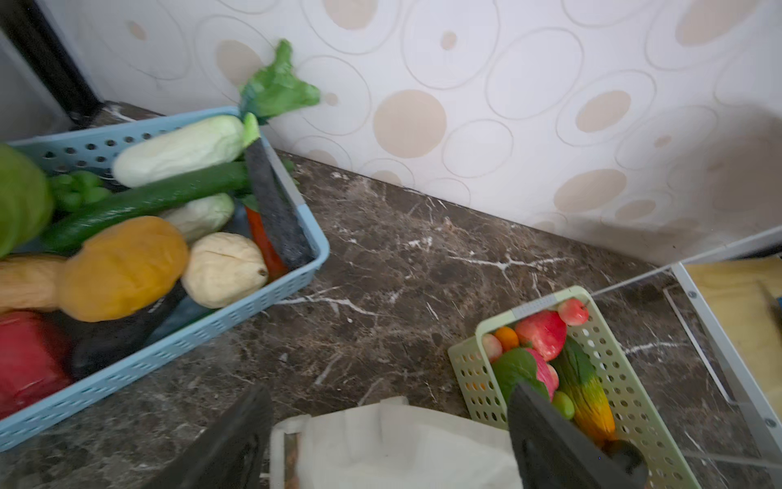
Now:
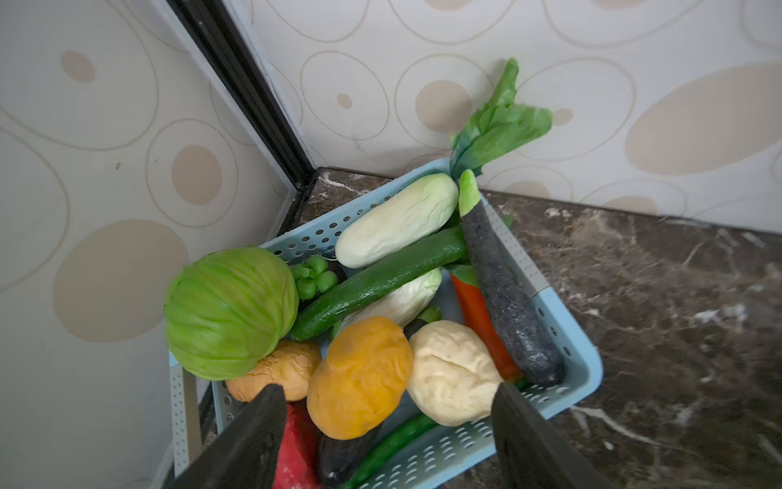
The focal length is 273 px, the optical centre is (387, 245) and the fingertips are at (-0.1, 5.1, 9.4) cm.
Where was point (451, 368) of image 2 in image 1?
[220, 257]
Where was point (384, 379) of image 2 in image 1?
[149, 258]
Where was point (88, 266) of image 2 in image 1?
out of view
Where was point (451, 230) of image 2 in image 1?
[239, 162]
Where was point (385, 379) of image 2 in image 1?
[149, 259]
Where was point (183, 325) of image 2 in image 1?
out of view
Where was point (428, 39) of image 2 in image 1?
out of view
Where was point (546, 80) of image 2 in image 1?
[316, 66]
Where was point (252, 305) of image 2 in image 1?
out of view
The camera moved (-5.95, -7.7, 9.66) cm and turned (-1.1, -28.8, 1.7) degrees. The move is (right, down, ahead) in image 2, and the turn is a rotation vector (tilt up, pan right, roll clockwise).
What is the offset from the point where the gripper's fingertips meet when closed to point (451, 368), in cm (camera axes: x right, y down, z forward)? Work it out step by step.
Same point in image 1: (220, 257)
Lens distortion: small
With the camera's turn undone = (220, 257) rotated by (1.1, 28.8, -1.7) degrees = (375, 253)
Disparity in y = 253 - 368 = -115 px
Pixels from centre = 253 - 245 = 8 px
Depth = (focal length * move down - pixels from centre * move ahead) / disparity = (273 * (-7.7) - 8 * 9.66) / (-115) = (-2102.1 - 77.28) / (-115) = -2179.38 / (-115) = 19.0 cm
Right of the camera ≈ 4.4 cm
Down from the camera ≈ 8.0 cm
From the fingertips = (right, down, depth) - fingertips = (4.4, 8.0, 19.0) - (-0.1, 5.1, 9.4) = (4.5, 2.9, 9.6) cm
Would closing now pinch that exact spot? no
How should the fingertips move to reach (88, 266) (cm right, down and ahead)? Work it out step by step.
Same point in image 1: out of view, so can't triangulate
Depth by eye ≈ 21.5 cm
Right of the camera ≈ -23.6 cm
Down from the camera ≈ 1.5 cm
From the fingertips = (right, down, depth) - fingertips = (-23.6, 1.5, 21.5) - (-0.1, 5.1, 9.4) = (-23.5, -3.6, 12.1) cm
Would closing now pinch that exact spot? no
